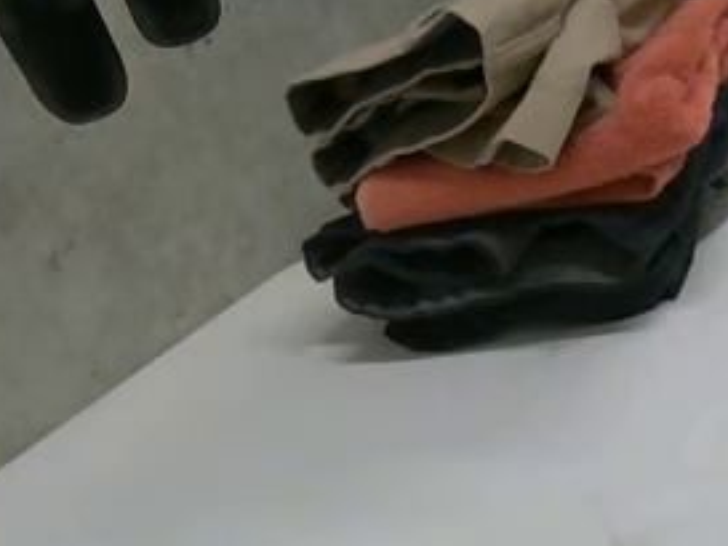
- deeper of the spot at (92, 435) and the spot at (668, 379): spot at (92, 435)
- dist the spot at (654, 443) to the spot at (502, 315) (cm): 17.9
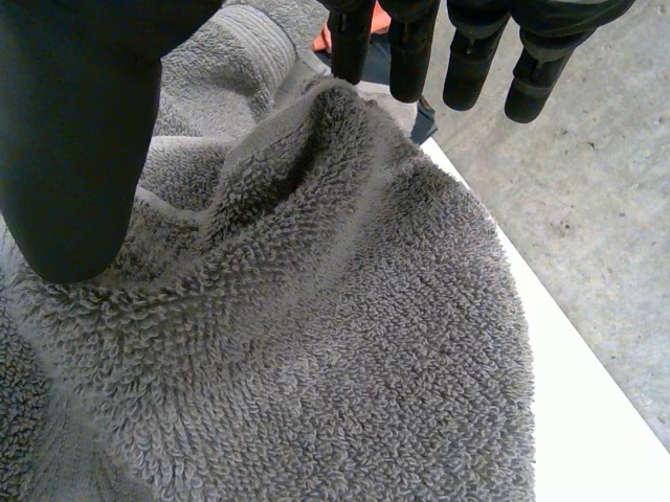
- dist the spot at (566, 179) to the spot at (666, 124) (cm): 12.6
